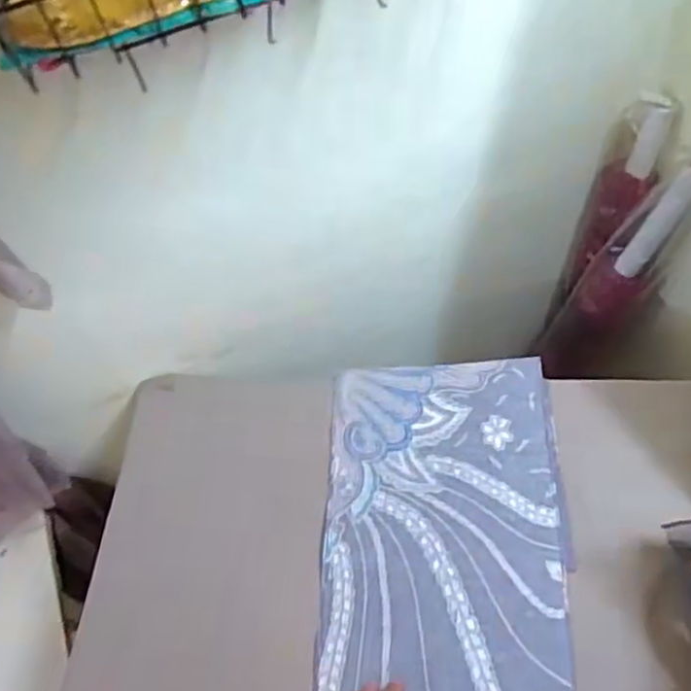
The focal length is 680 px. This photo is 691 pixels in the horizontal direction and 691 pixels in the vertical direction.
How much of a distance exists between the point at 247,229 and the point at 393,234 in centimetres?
18.7

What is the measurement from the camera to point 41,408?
758 millimetres

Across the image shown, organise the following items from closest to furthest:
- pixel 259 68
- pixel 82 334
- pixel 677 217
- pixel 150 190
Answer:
pixel 259 68, pixel 150 190, pixel 82 334, pixel 677 217

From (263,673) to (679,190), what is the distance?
712mm

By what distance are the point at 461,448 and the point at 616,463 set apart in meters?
0.21

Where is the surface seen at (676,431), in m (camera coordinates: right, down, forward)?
(0.372, 0.097, 0.750)

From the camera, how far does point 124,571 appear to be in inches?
26.90

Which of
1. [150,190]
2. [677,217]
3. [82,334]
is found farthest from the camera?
[677,217]

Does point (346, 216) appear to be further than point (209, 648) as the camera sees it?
Yes

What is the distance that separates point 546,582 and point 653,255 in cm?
45.0

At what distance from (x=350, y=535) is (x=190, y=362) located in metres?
0.28

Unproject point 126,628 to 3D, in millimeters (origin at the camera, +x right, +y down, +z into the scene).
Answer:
(-200, 259, 659)

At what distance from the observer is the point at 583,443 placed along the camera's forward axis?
813 millimetres

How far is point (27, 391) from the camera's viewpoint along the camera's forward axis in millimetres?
733

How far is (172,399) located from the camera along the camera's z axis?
0.74 meters

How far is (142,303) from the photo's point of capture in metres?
0.75

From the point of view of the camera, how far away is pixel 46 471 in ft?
2.67

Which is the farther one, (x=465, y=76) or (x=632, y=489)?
(x=632, y=489)

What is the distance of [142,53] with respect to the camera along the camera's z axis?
21.04 inches

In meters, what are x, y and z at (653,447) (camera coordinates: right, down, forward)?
(0.352, 0.116, 0.766)

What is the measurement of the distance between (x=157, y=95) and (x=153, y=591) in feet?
1.50

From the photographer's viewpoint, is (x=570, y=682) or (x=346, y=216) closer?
(x=570, y=682)

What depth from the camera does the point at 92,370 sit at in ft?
2.52
